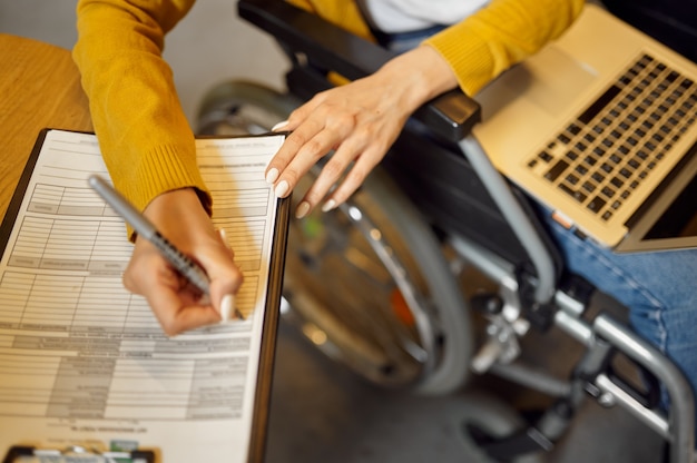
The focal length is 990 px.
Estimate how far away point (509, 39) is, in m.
0.91
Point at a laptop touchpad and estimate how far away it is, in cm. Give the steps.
Pixel: (549, 80)
Edges: (501, 80), (592, 79)
Apparent size = √((592 - 501)² + (80 - 79)²) = 91 px
Physical size ≈ 9.2 cm
Depth = focal length × physical size / apparent size = 990 × 9.2 / 91 = 100.1 cm
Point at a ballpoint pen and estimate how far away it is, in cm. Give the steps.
Pixel: (153, 236)
Edges: (90, 176), (243, 318)
Apparent size = √((243 - 90)² + (318 - 176)²) = 209 px
Physical size ≈ 13.8 cm
Depth = focal length × physical size / apparent size = 990 × 13.8 / 209 = 65.4 cm
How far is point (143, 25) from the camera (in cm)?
85.0
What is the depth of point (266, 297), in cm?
70.1
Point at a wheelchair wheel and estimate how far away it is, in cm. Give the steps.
Pixel: (362, 269)
Edges: (224, 85), (451, 390)
Apparent size = √((451 - 224)² + (390 - 85)²) = 380 px
Physical size ≈ 53.6 cm
Depth = focal length × physical size / apparent size = 990 × 53.6 / 380 = 139.6 cm
